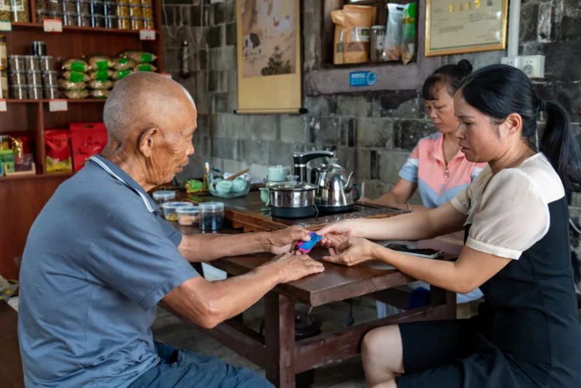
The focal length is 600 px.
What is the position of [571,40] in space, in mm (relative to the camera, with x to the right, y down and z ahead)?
(1339, -730, 2832)

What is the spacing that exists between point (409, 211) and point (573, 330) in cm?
96

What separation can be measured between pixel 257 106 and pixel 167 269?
3.89 metres

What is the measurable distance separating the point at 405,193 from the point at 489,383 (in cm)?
164

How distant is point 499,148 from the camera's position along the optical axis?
1.79m

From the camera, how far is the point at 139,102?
5.19 feet

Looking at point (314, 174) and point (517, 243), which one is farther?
point (314, 174)

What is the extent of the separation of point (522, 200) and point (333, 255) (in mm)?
629

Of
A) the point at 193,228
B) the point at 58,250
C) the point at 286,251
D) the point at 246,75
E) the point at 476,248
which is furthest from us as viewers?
the point at 246,75

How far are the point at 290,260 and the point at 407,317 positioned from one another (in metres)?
0.64

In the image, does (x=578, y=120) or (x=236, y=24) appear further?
(x=236, y=24)

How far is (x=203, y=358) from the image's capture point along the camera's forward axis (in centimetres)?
181

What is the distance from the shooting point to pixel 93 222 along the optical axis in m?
1.41

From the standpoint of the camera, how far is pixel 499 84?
5.70ft

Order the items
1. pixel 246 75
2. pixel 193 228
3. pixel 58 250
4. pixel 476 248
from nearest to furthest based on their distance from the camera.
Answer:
pixel 58 250 → pixel 476 248 → pixel 193 228 → pixel 246 75

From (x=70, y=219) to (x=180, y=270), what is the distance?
289 mm

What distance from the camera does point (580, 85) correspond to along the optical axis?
2.81 metres

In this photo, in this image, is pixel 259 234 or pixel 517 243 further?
pixel 259 234

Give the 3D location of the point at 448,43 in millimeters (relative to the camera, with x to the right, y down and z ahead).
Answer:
(901, -856, 3398)

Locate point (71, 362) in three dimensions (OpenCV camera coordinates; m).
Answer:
(-0.53, 0.41, 1.44)

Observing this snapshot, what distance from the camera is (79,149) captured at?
4.82 m

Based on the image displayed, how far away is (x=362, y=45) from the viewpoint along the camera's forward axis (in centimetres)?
409

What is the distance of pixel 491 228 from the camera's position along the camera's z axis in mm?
1670
